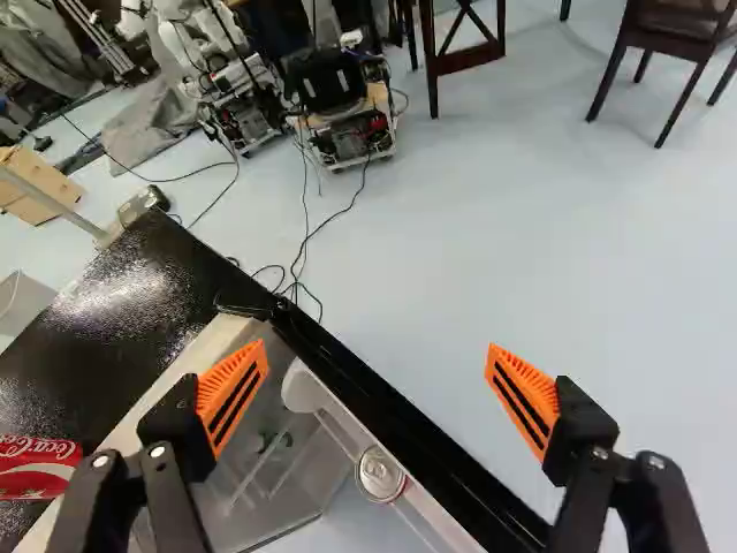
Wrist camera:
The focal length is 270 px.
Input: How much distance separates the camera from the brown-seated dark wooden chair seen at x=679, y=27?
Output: 36.9 in
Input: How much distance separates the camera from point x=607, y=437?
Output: 4.3 in
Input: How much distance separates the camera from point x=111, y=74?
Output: 184.9 in
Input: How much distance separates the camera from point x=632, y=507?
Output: 3.9 in
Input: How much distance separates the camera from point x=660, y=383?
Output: 31.9 in
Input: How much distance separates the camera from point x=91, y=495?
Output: 3.4 in
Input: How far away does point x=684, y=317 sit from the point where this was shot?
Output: 34.4 in
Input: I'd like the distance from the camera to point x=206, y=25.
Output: 68.3 in
